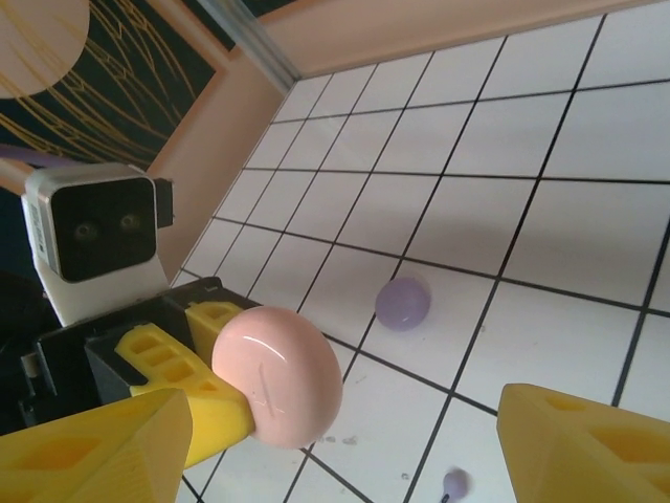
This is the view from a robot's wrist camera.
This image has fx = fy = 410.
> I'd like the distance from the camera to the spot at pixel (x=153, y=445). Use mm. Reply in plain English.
Measured from the camera, the spot at pixel (x=153, y=445) is 77 mm away.
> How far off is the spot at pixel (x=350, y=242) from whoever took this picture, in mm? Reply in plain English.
The range from the camera to the spot at pixel (x=350, y=242) is 466 mm.
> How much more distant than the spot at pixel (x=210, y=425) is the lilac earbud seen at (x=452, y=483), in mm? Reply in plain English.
Measured from the camera, the lilac earbud seen at (x=452, y=483) sits behind the spot at pixel (x=210, y=425) by 148 mm.
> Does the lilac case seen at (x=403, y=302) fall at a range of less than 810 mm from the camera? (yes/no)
Yes
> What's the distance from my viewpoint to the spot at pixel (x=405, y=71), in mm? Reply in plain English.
The camera is separated from the spot at pixel (x=405, y=71) by 566 mm.
